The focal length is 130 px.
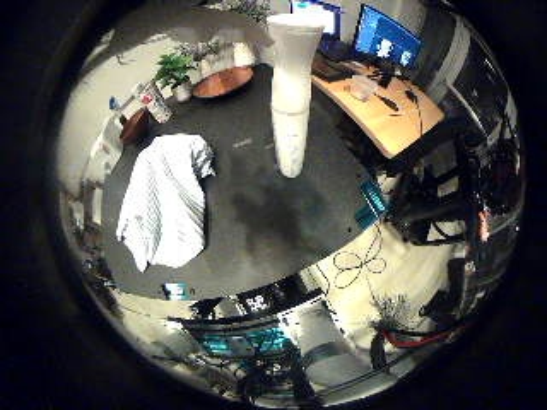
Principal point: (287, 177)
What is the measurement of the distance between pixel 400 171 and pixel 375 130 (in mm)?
428

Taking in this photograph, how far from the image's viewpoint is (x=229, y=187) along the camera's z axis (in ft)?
0.893

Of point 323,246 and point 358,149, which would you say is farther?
point 358,149

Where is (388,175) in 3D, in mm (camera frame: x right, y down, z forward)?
(622, 12, 685)

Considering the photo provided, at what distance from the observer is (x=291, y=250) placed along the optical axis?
221mm

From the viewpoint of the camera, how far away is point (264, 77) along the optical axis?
0.500 meters

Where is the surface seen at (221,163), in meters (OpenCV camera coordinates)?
(-0.171, -0.025, 0.298)

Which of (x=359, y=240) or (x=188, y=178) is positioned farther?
(x=359, y=240)

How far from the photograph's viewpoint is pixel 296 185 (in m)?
0.278

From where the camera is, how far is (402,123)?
42.1 cm

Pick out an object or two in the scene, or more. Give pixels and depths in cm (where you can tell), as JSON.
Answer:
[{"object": "round brown wooden dish", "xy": [224, 81], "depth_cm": 43.2}, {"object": "leafy green potted plant", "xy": [173, 69]}, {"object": "dark round counter", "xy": [255, 214], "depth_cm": 24.9}]

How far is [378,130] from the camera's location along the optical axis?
38.1cm

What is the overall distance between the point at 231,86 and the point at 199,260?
564 mm

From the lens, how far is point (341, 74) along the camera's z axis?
22.08 inches

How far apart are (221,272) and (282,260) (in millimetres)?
128

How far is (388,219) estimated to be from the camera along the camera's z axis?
2.881ft

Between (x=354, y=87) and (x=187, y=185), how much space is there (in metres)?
0.636

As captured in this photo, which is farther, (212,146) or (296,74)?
(212,146)
